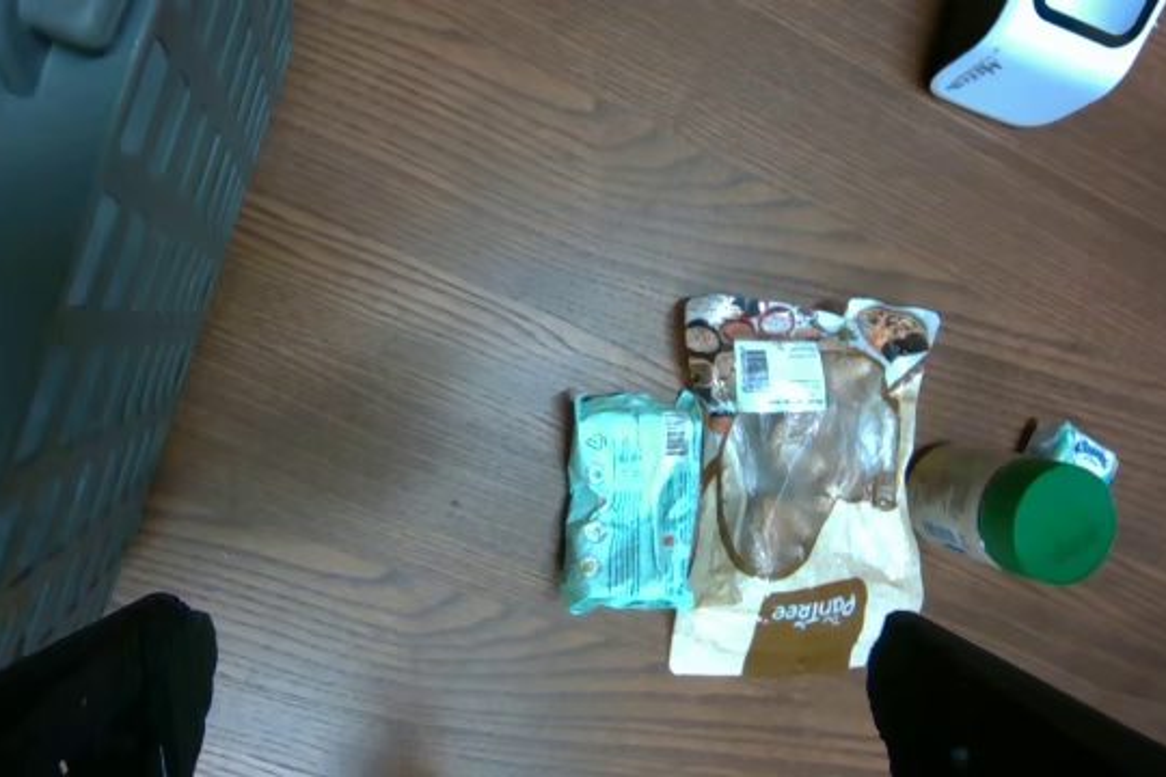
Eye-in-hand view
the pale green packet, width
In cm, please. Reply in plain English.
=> To fit around the pale green packet, the fingers should spread 6.9 cm.
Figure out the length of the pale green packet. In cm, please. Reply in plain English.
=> At full length, the pale green packet measures close to 11.4 cm.
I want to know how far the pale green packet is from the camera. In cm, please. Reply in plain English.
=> The pale green packet has a depth from the camera of 38.1 cm.
